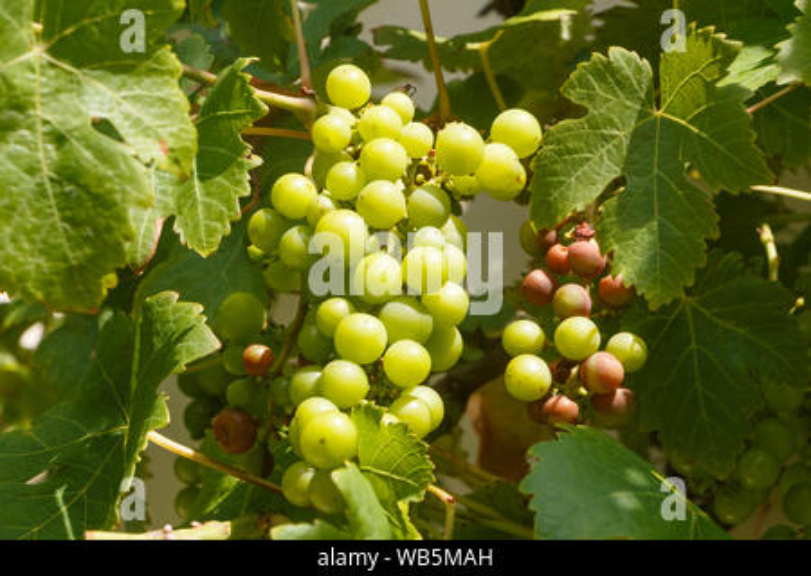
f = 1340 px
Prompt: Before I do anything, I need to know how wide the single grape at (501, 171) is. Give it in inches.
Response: 0.8 in

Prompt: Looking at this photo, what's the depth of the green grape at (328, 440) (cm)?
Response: 41.0 cm

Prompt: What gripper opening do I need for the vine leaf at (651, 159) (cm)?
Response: 8.6 cm

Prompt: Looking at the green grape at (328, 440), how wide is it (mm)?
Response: 18 mm

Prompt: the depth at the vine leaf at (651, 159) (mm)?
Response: 465 mm

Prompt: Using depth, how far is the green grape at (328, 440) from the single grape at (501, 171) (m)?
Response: 0.112 m

